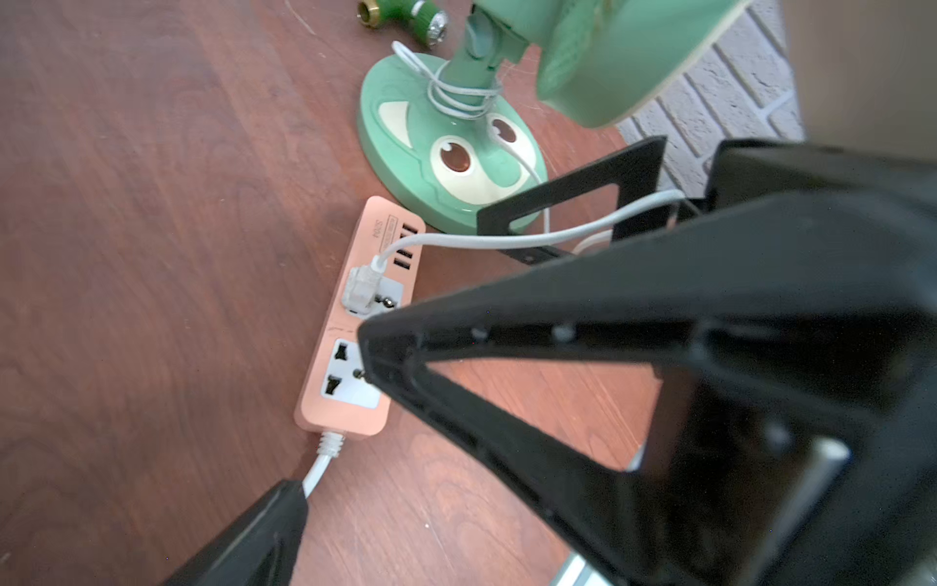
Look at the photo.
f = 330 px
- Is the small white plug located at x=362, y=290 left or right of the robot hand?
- Left.
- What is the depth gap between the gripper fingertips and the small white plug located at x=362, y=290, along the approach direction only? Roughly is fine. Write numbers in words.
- Thirteen centimetres.
